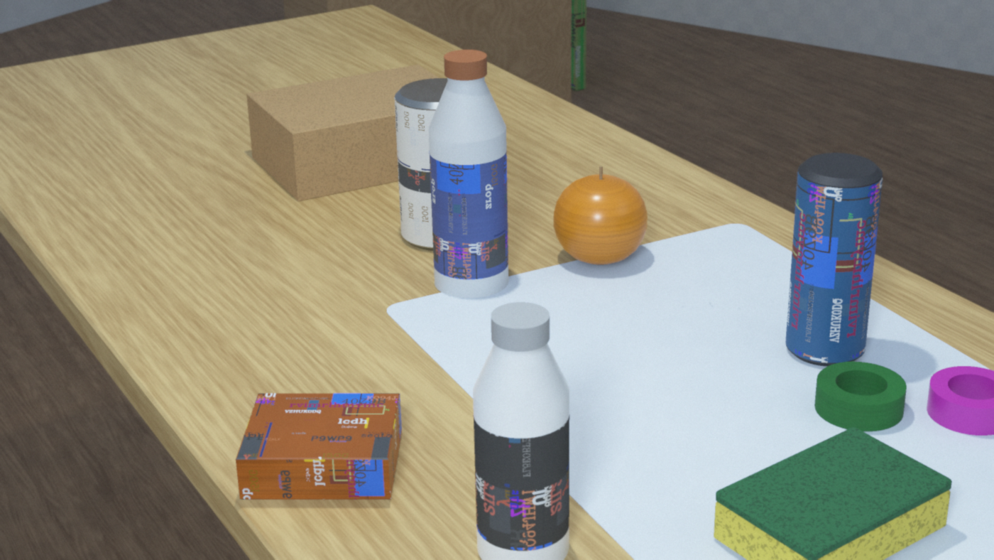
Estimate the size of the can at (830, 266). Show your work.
Physical size ~ 14.0 cm
Edge pixels: (821, 365), (842, 153)
Size in pixels = sqrt((842 - 821)**2 + (365 - 153)**2) = 213 px
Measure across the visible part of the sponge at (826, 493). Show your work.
Physical size ~ 12.9 cm
Edge pixels: (716, 493), (950, 493)
Size in pixels = 950 - 716 = 234 px
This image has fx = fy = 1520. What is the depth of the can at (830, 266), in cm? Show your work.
Distance = focal length * physical size / size in pixels = 1520 * 14.0 / 213 = 99.9 cm
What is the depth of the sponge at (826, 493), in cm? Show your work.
Distance = focal length * physical size / size in pixels = 1520 * 12.9 / 234 = 83.8 cm
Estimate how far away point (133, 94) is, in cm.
154.5
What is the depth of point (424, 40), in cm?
169.5
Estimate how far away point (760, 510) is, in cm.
80.3
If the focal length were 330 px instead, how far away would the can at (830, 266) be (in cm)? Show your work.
Distance = focal length * physical size / size in pixels = 330 * 14.0 / 213 = 21.7 cm
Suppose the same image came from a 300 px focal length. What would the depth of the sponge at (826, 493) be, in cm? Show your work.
Distance = focal length * physical size / size in pixels = 300 * 12.9 / 234 = 16.5 cm
